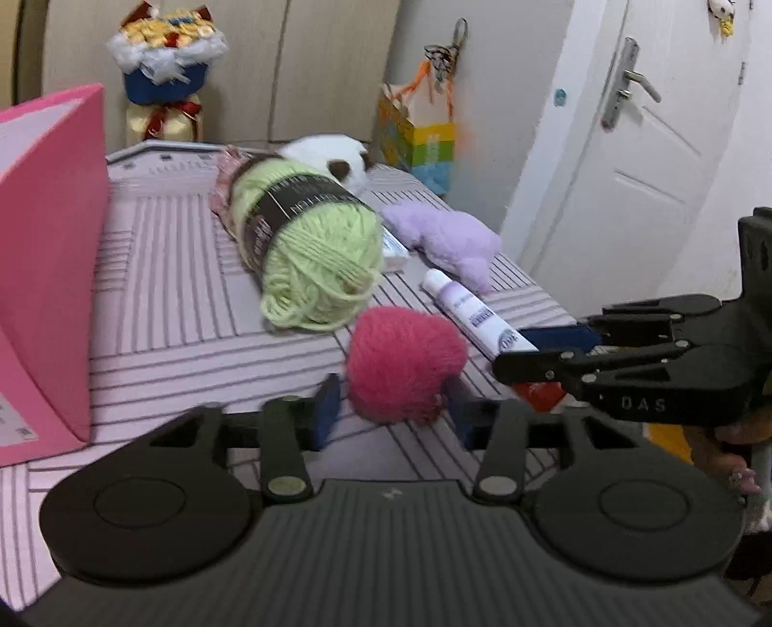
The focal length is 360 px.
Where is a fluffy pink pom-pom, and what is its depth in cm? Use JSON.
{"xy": [403, 353], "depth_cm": 14.9}
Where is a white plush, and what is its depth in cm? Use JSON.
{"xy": [317, 151], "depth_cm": 27.1}
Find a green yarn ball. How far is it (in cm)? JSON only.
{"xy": [325, 260], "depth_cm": 17.2}
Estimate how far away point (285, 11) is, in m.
0.719
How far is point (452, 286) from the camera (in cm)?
24.7
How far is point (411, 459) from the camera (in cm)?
15.2
